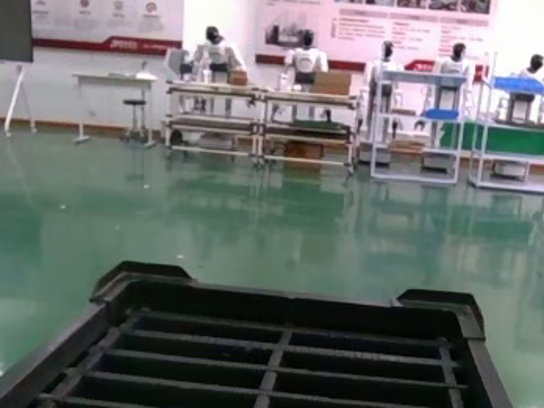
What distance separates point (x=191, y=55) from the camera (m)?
approximately 7.206 m
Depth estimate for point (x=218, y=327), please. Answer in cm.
approximately 55.3 cm
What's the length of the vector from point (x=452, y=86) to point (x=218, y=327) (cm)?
approximately 619.8 cm
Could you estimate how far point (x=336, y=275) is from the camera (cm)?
approximately 356.6 cm
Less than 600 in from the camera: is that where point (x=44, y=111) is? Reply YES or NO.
YES
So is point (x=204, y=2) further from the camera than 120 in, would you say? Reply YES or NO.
YES
